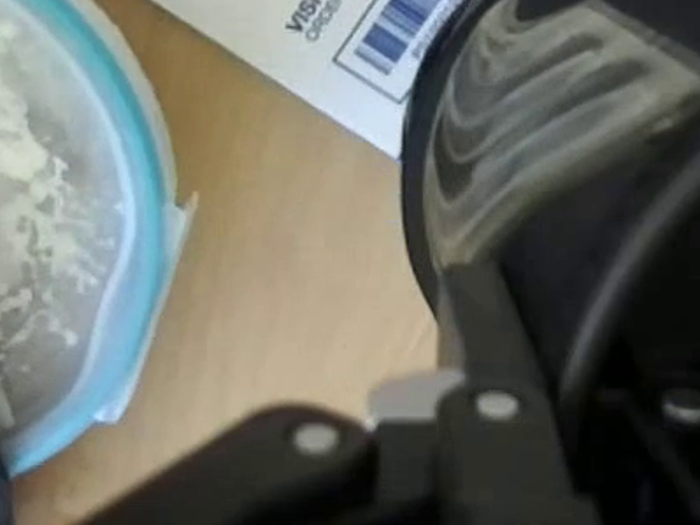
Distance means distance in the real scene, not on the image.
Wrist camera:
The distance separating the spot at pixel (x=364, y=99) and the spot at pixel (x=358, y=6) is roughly twenty-nine millimetres.
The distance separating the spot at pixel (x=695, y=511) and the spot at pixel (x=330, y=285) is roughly three hundred eight millimetres.
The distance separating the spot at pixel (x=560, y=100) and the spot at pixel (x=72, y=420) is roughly one hundred ninety-seven millimetres.
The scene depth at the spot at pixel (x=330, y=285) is four hundred eighteen millimetres.
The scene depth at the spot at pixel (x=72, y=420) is three hundred thirty-four millimetres.
